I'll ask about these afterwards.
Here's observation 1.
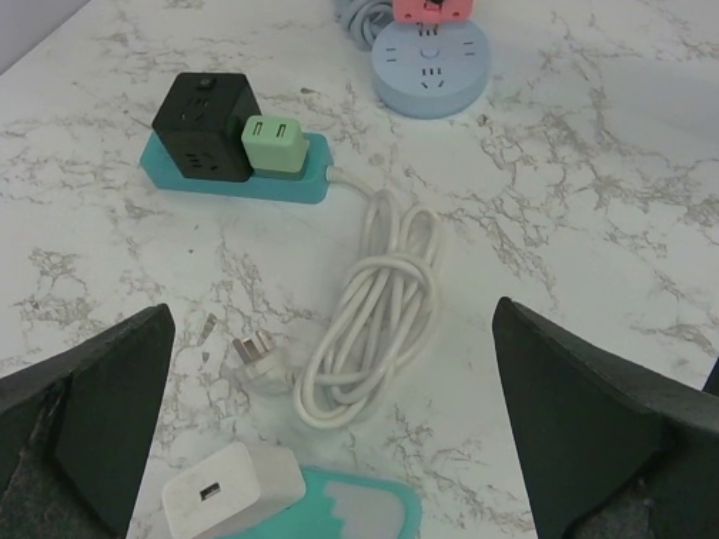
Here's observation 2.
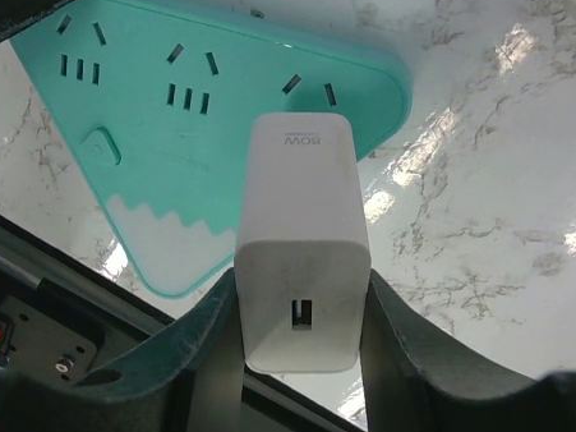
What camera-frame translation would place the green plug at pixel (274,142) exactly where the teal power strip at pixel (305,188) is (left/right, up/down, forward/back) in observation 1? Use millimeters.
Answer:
right 20 / down 29 / forward 44
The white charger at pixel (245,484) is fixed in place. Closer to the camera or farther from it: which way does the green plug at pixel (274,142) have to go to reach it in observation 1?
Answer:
closer
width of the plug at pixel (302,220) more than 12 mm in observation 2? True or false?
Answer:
True.
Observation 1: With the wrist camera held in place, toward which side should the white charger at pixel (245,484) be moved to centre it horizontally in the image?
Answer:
right
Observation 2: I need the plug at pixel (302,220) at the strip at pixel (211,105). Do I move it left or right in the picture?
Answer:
left
